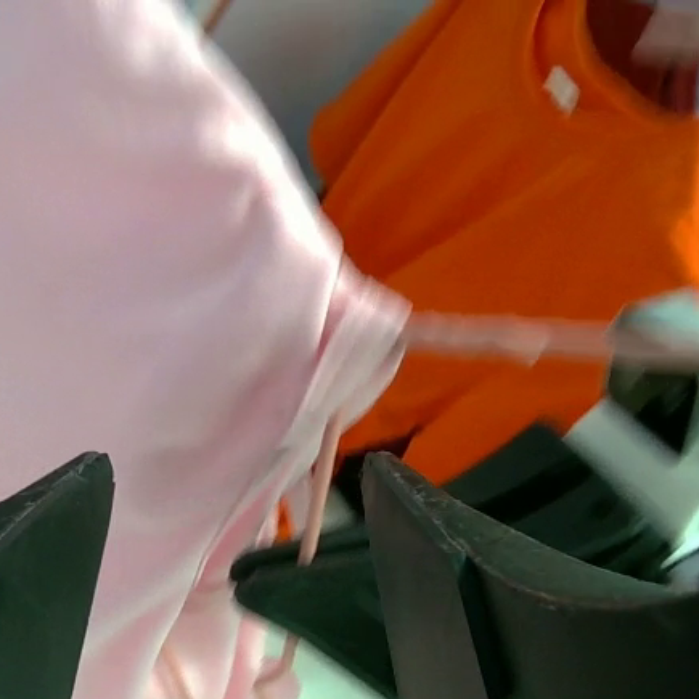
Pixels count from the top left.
Looking through the camera, the small label is about 42 centimeters away.
The side-to-side move that centers the gripper on the small label is 21 centimeters right.
The off-center distance of the orange shirt located at (482, 200) from the gripper centerline is 17 centimeters right.
